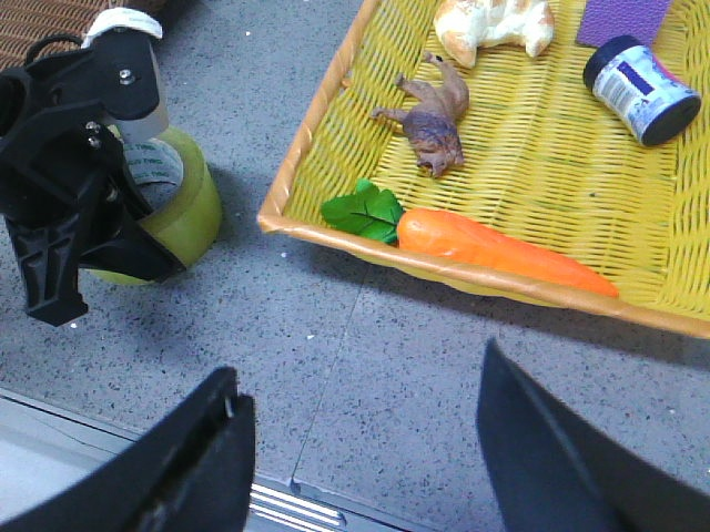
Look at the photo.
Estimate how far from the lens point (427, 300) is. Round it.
0.36 m
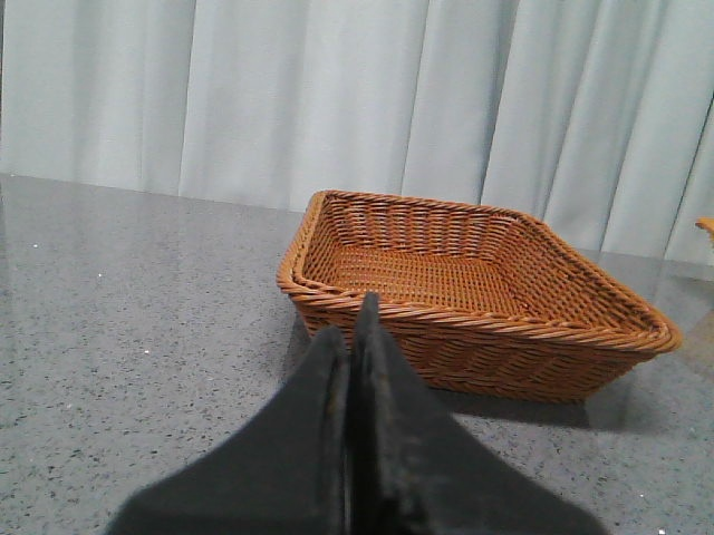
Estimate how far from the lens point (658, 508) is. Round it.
0.27 m
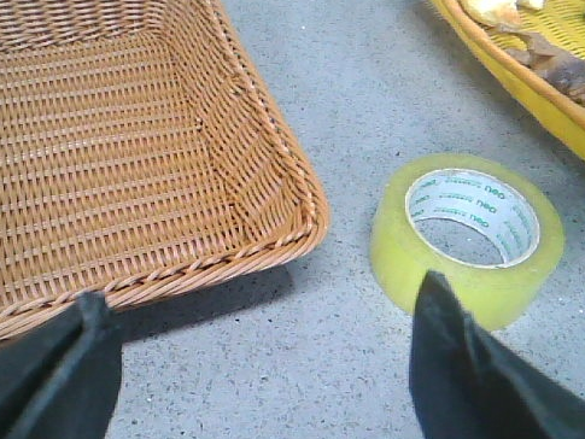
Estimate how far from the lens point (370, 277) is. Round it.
0.39 m
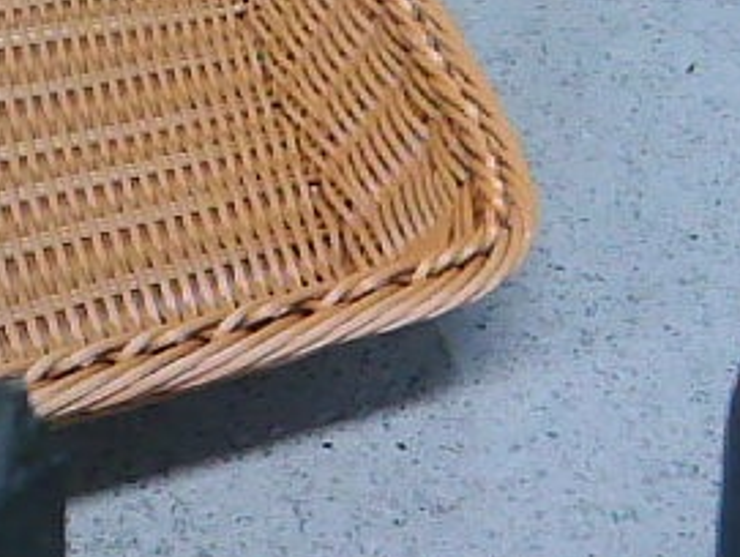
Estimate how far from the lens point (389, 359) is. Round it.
0.37 m
